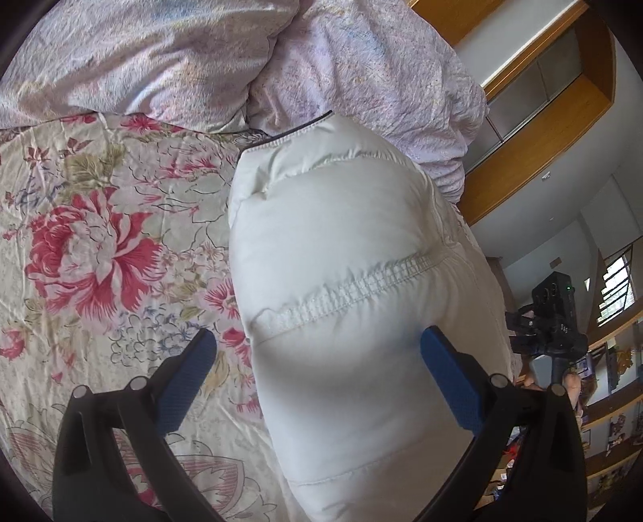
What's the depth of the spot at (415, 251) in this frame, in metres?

About 0.118 metres

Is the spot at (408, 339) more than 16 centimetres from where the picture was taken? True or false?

False

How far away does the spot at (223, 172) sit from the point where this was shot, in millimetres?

About 224 millimetres

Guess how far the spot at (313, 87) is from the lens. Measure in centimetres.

About 27.4 centimetres

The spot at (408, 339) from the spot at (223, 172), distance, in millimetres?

About 222 millimetres

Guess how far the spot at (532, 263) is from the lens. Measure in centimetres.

About 295.9 centimetres

